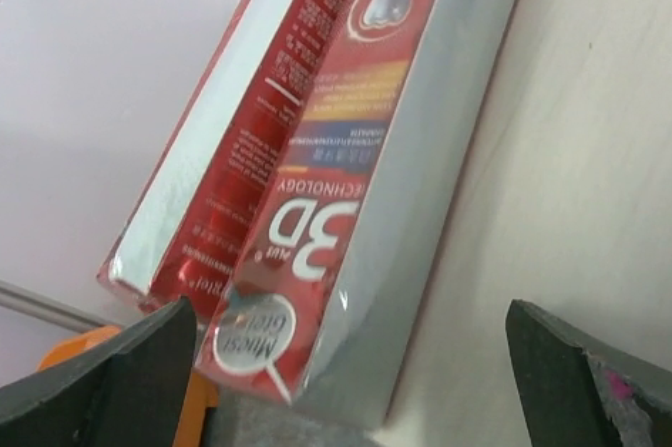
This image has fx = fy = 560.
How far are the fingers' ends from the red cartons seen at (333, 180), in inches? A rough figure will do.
2 in

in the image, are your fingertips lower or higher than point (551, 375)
higher

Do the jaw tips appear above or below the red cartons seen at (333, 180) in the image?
below

